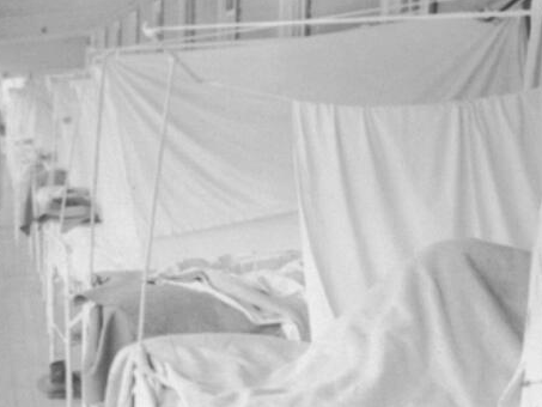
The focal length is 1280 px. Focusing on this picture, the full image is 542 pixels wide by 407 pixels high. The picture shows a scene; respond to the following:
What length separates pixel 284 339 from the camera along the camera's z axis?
15.0ft

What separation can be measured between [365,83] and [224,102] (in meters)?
0.67

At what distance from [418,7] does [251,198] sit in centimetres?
208

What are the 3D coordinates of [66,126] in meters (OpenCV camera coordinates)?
(-1.92, -0.72, 11.99)

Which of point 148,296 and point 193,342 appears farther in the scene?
point 148,296

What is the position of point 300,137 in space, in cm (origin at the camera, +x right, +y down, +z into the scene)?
(11, -23, 451)

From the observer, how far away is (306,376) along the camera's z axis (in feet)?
12.5

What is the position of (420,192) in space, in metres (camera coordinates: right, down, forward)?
(0.54, -0.04, 4.63)

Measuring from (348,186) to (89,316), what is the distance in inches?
48.1

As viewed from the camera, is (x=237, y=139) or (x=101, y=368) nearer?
(x=101, y=368)

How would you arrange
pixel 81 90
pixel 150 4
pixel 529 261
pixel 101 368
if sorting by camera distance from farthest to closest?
pixel 150 4 → pixel 81 90 → pixel 101 368 → pixel 529 261

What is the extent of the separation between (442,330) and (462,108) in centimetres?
109

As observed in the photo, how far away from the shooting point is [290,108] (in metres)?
5.72

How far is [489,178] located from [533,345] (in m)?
1.51

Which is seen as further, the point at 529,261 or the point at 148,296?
the point at 148,296

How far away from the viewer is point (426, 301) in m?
3.92

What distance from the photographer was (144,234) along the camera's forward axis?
5.71 meters

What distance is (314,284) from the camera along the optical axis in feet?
14.8

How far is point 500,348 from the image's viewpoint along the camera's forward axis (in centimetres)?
392

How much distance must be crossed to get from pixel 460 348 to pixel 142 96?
8.11 feet

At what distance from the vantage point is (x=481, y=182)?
15.3 ft

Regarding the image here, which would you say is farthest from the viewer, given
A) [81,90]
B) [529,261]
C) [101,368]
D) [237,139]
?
[81,90]

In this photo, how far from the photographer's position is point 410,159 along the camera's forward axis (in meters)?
4.61
